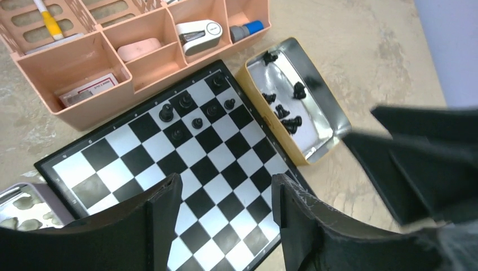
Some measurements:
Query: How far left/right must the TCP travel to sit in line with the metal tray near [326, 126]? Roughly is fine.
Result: Right by 16 cm.
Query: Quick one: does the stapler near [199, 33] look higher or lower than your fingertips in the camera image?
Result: Higher.
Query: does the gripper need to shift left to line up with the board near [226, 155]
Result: Yep.
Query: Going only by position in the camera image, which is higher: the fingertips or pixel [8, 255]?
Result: The fingertips.
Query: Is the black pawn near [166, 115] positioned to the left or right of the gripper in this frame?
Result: Left.
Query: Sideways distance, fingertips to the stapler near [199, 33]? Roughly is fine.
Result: Left by 5 cm.
